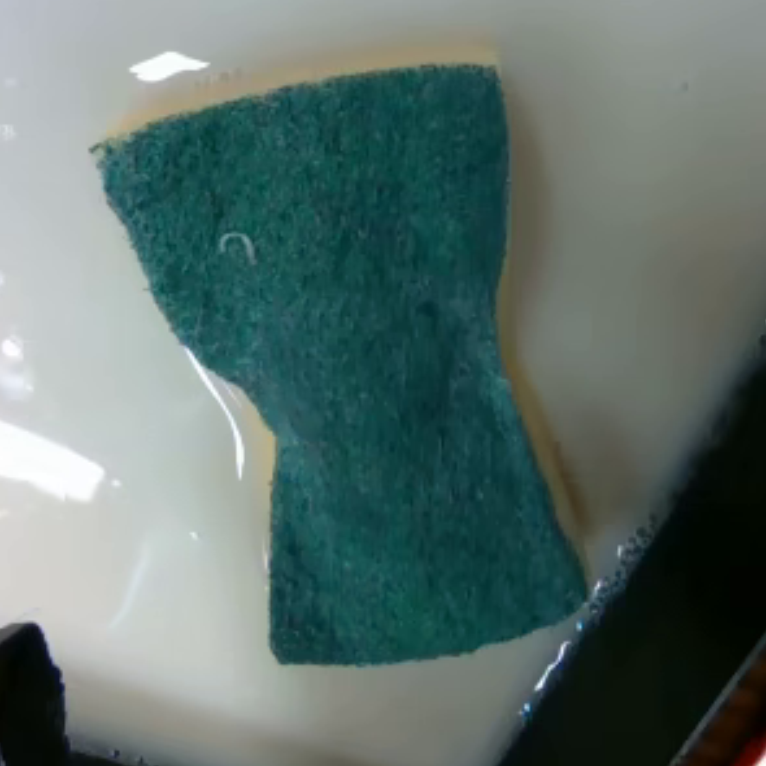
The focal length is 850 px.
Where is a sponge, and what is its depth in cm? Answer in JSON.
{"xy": [310, 198], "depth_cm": 12.1}
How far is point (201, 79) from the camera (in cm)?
12.4
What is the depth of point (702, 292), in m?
0.14
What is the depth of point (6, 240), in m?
0.13
